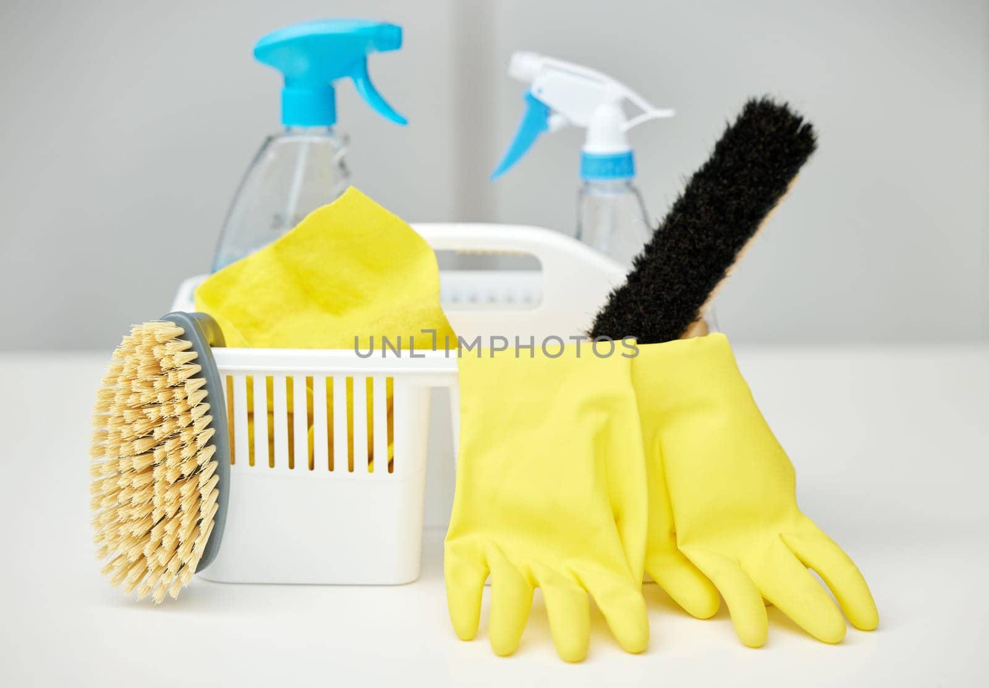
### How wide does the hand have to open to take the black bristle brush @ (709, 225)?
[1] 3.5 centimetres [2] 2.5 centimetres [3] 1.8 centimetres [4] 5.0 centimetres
[4] 5.0 centimetres

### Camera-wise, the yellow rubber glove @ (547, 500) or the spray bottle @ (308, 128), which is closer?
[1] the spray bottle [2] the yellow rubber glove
[2] the yellow rubber glove

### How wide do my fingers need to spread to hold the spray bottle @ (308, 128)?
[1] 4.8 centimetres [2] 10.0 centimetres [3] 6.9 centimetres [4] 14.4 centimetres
[2] 10.0 centimetres

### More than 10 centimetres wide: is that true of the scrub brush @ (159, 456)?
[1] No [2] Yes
[1] No

